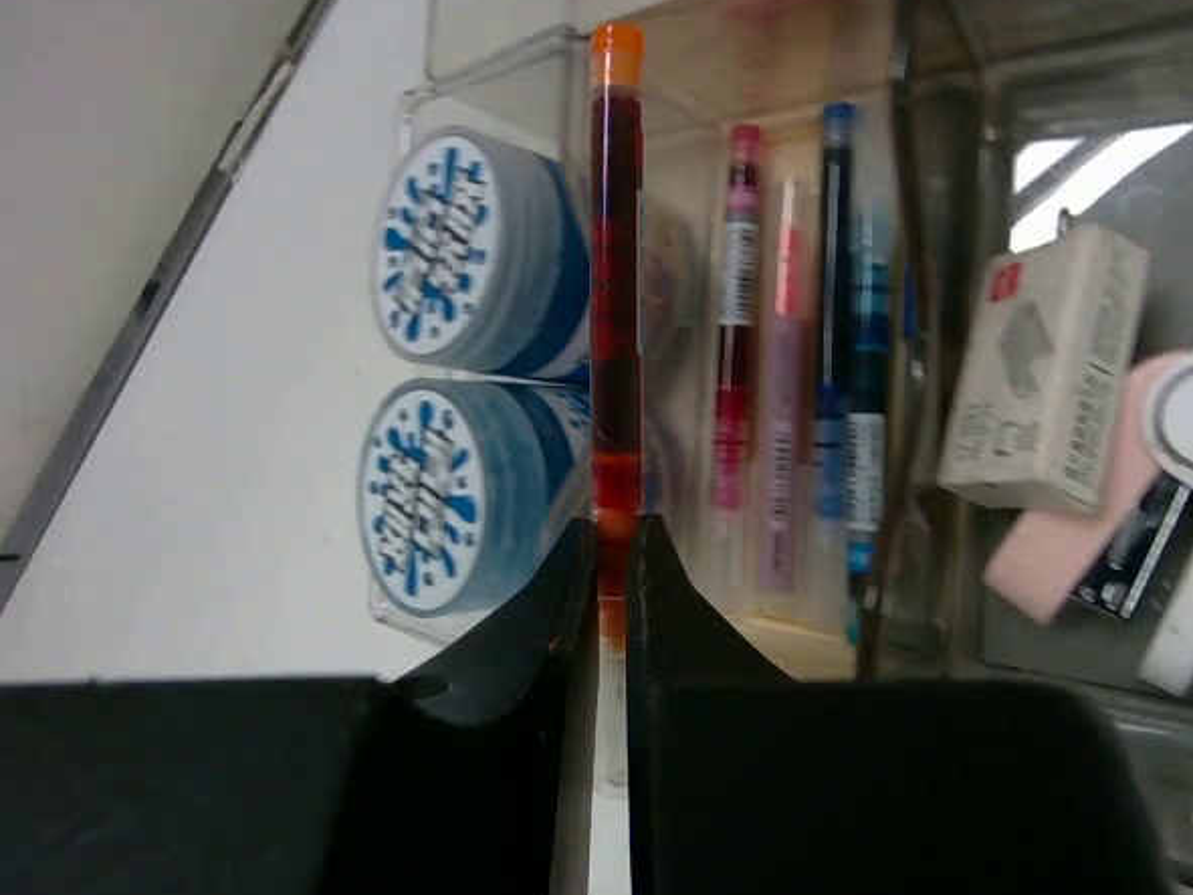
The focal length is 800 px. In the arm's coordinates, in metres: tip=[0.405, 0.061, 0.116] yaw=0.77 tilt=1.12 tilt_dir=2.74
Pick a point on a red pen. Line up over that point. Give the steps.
Red pen: at (614, 243)
Spot straight below the gripper: (835, 524)
Gap right in the image: about 0.021 m, ignoring height (the point only appears left of the landing spot because of the viewpoint)
Gap up in the image: about 0.044 m
Image right, in the arm's axes = (cos(yaw), sin(yaw)) = (cos(0.77), sin(0.77)) = (0.718, 0.696)
Image up, in the arm's axes = (-sin(yaw), cos(yaw)) = (-0.696, 0.718)
Move = gap right * image right + gap up * image up = 0.021 * (0.718, 0.696) + 0.044 * (-0.696, 0.718) = (-0.016, 0.046) m
Target = tip + move = (0.405, 0.061) + (-0.016, 0.046) = (0.389, 0.107) m
Length of the move = sqrt((-0.016)^2 + 0.046^2) = 0.049 m
Lined up already (within 0.02 m)? 0.049 >= 0.02, so no
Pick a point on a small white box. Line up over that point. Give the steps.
Small white box: at (1030, 364)
Spot straight below the gripper: (835, 524)
Gap right in the image: about 0.059 m
Gap up in the image: about 0.032 m
Image right, in the arm's axes = (cos(yaw), sin(yaw)) = (cos(0.77), sin(0.77)) = (0.718, 0.696)
Image up, in the arm's axes = (-sin(yaw), cos(yaw)) = (-0.696, 0.718)
Move = gap right * image right + gap up * image up = 0.059 * (0.718, 0.696) + 0.032 * (-0.696, 0.718) = (0.020, 0.064) m
Target = tip + move = (0.405, 0.061) + (0.020, 0.064) = (0.425, 0.125) m
Length of the move = sqrt(0.020^2 + 0.064^2) = 0.067 m
Lined up already (within 0.02 m)? 0.067 >= 0.02, so no
